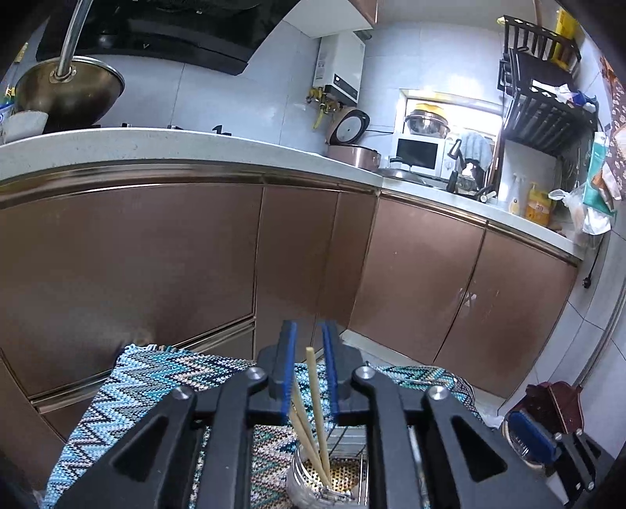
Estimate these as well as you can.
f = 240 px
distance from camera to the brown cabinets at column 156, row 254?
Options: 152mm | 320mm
320mm

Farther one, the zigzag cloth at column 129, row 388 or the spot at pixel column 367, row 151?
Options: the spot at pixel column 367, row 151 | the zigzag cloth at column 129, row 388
the spot at pixel column 367, row 151

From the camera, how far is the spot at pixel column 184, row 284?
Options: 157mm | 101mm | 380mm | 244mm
380mm

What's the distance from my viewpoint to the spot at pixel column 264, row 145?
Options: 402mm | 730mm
402mm

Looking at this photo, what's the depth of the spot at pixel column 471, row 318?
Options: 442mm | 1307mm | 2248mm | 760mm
760mm

